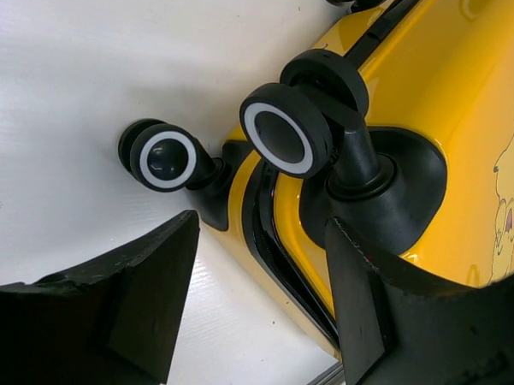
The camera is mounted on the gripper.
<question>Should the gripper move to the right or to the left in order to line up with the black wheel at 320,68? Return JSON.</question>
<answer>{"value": "right"}</answer>
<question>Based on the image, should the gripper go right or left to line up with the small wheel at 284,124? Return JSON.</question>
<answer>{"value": "right"}</answer>
